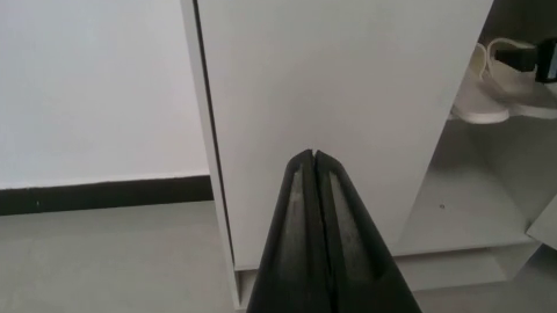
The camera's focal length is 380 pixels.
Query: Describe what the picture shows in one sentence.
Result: A black gripper points toward a white cabinet panel, with pale footwear on a shelf to the right and a grey floor below.
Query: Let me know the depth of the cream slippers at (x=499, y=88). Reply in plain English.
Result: The z-distance from the camera to the cream slippers at (x=499, y=88) is 0.428 metres.
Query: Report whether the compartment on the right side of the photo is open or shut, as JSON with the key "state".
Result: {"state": "open"}
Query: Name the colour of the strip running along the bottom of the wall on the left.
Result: Black
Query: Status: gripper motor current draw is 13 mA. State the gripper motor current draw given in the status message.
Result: 13 mA
